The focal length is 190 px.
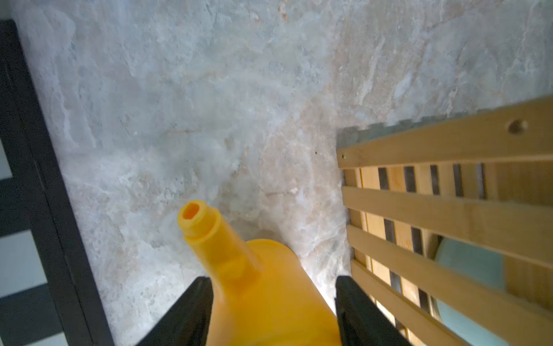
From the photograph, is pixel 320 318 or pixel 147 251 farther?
pixel 147 251

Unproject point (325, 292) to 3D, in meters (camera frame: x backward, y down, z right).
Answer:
(-0.210, 0.118, 0.057)

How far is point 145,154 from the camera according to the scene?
177 millimetres

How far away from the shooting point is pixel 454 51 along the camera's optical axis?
23.0cm

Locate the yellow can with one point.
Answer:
(269, 300)

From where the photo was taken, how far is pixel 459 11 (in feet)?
0.755

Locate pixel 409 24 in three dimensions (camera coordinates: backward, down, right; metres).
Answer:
(-0.219, -0.161, 0.155)

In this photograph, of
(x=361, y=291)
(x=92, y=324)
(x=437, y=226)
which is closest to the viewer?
(x=361, y=291)

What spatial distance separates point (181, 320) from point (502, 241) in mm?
133

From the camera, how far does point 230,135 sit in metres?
0.189

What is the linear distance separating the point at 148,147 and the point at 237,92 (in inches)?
3.76

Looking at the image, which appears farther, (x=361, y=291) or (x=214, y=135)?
(x=214, y=135)

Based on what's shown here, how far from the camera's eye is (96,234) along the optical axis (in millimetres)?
172

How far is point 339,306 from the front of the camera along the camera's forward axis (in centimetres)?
9.1

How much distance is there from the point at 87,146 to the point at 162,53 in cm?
10.1

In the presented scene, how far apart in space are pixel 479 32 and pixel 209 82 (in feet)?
1.070

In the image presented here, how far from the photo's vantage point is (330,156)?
20.7 centimetres

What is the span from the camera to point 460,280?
103 mm
